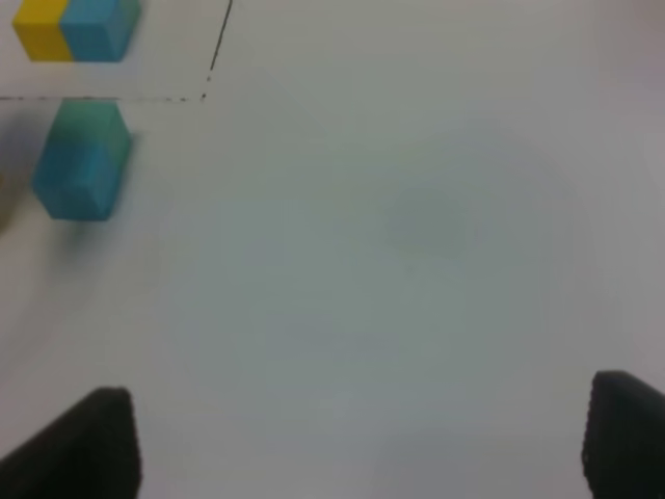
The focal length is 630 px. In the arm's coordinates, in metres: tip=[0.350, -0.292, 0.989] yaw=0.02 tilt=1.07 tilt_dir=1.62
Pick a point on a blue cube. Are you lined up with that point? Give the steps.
Blue cube: pixel (79, 168)
Where the gripper would land if lowered straight down: below the image
Gap right in the image ~ -0.172 m
Gap up in the image ~ 0.257 m
Image right, in the arm's axes = (cos(yaw), sin(yaw)) = (cos(0.02), sin(0.02)) = (1.000, 0.020)
Image up, in the arm's axes = (-sin(yaw), cos(yaw)) = (-0.020, 1.000)
Move = gap right * image right + gap up * image up = -0.172 * (1.000, 0.020) + 0.257 * (-0.020, 1.000) = (-0.177, 0.254) m
Target = tip + move = (0.350, -0.292) + (-0.177, 0.254) = (0.173, -0.038) m
Length of the move = sqrt((-0.177)**2 + 0.254**2) = 0.310 m
Lined up (within 0.02 m)? 0.310 >= 0.02, so no
